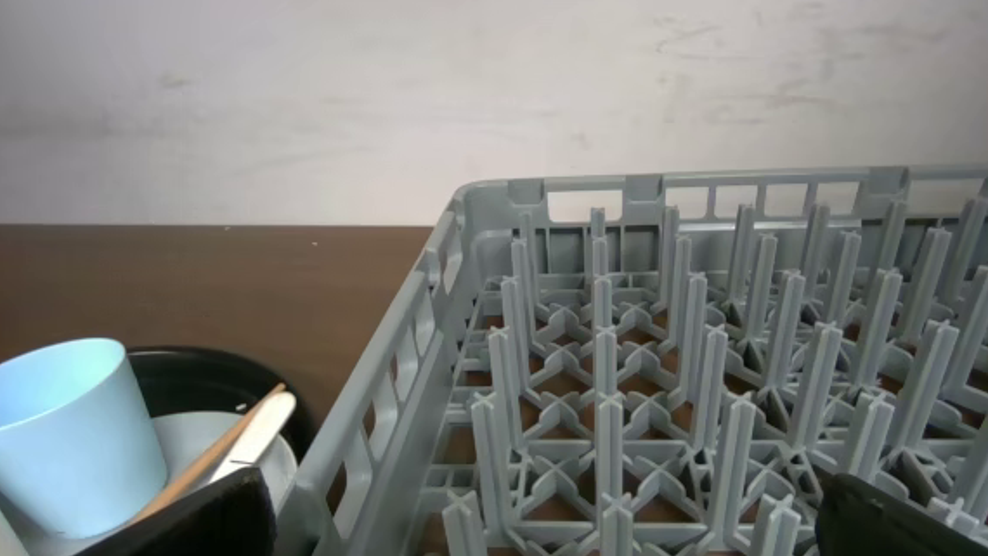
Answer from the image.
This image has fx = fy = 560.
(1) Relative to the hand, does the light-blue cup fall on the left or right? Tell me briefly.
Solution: Left!
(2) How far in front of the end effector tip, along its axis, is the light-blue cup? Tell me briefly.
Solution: I'd say 13.5 cm.
